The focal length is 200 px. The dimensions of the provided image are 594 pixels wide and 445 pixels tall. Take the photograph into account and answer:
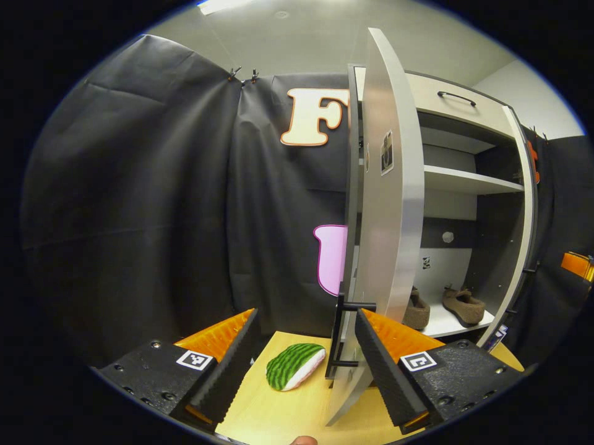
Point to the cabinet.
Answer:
[458, 111]

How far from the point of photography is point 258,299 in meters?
0.722

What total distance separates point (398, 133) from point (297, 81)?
0.811 metres

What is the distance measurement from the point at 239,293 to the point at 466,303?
783 millimetres

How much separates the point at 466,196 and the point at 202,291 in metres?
0.963

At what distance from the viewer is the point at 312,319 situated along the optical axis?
0.727m

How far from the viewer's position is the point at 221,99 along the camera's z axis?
0.583 metres

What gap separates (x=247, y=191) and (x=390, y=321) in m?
0.663

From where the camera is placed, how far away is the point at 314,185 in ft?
2.187

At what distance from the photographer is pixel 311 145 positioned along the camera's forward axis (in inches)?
25.63

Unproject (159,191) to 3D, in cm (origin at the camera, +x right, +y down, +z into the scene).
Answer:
(-34.7, -8.9, 40.6)

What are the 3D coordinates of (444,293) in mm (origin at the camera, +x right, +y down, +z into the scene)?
(509, 282, 506)

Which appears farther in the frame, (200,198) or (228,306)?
(228,306)

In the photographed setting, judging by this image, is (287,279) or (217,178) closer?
(217,178)

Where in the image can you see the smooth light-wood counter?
(286, 414)

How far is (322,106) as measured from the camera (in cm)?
63.0

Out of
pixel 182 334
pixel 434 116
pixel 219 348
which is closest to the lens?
pixel 219 348

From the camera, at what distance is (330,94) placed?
0.609 m

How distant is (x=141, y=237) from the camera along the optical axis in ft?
1.160
